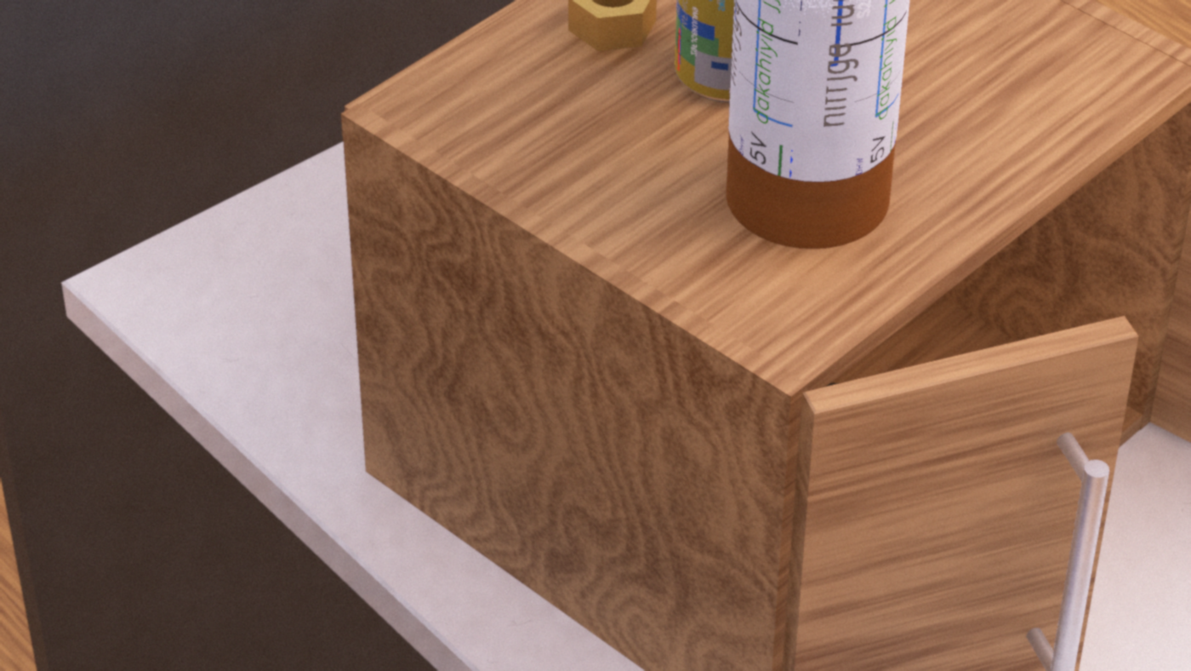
- farther target (the spot at pixel (640, 468), the spot at pixel (313, 224)): the spot at pixel (313, 224)
- distance from camera to the spot at pixel (1158, 68): 5 ft
- the spot at pixel (659, 511) depth from viewpoint: 5 ft
- the spot at pixel (345, 467) distance from lens: 5 ft
